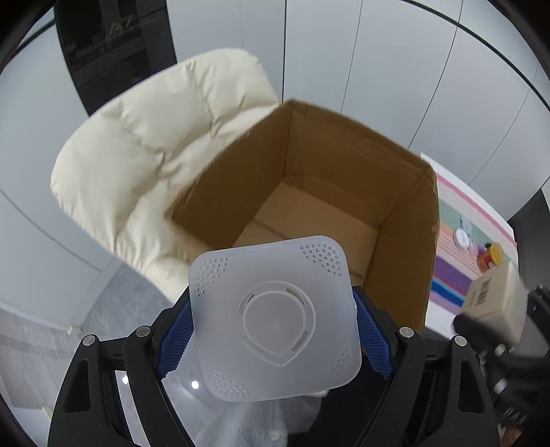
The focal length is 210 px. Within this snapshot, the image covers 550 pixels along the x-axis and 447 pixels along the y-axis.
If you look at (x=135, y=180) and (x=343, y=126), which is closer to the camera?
(x=135, y=180)

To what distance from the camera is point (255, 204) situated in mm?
406

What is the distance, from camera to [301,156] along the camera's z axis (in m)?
0.422

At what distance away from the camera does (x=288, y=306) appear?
0.095m

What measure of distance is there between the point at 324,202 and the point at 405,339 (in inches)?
16.89

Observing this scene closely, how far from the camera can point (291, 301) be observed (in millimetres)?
95

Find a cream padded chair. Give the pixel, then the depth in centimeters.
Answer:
(144,155), 28.5 centimeters

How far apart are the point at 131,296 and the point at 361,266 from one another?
89.2 centimetres

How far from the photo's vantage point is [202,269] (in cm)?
10.2

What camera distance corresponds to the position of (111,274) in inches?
29.92

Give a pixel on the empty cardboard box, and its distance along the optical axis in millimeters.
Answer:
[309, 193], 482 millimeters

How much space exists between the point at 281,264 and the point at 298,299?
0.061 feet

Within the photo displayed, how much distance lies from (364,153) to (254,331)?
1.166 feet

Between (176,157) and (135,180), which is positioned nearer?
(135,180)

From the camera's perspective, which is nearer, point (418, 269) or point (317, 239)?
point (317, 239)

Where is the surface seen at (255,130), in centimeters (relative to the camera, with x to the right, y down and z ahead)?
(-2.5, -14.1, 26.8)

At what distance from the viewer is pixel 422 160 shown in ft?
0.895

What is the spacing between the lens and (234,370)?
0.085 meters

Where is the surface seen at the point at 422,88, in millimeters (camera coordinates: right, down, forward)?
(752, -725, 675)

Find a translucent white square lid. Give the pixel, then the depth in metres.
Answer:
[275, 318], 0.093 metres
